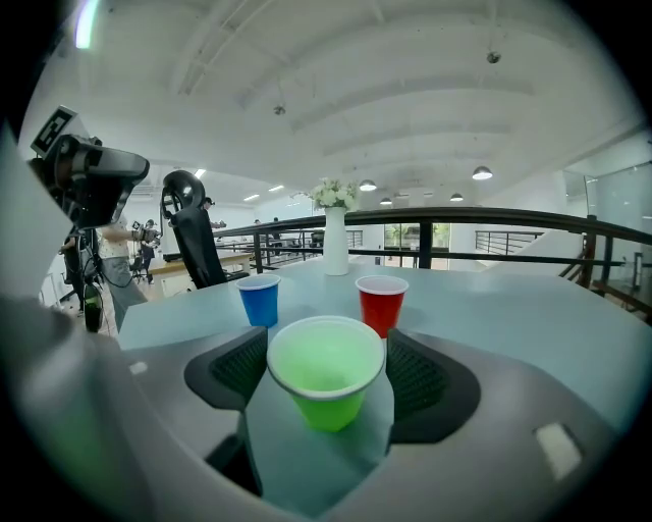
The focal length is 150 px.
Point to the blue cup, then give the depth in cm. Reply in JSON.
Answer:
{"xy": [259, 301], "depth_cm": 21.2}

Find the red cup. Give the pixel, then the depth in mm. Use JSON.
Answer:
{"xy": [380, 303], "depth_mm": 188}

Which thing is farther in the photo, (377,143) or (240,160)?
(377,143)

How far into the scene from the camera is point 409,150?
12.022 feet

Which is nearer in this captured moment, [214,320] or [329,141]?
[214,320]

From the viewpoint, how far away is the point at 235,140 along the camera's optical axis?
2.262 metres

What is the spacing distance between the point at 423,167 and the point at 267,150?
474.1 cm

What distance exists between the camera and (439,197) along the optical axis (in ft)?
15.354

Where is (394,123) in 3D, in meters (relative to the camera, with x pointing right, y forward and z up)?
(1.601, 2.837, 3.144)

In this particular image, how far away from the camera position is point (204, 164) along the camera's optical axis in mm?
1987

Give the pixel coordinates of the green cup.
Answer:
(326, 383)

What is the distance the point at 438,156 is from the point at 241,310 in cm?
569.5

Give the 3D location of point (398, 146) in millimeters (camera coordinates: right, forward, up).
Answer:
(2013, 3594, 3091)

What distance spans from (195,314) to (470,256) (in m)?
1.091

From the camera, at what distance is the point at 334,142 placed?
3766 mm

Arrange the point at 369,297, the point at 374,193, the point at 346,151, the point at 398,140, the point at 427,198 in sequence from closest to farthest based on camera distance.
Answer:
the point at 369,297, the point at 398,140, the point at 346,151, the point at 427,198, the point at 374,193

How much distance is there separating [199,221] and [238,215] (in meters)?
5.916

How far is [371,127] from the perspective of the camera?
311.6cm

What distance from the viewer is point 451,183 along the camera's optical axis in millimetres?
4292

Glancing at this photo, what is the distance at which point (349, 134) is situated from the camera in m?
3.417
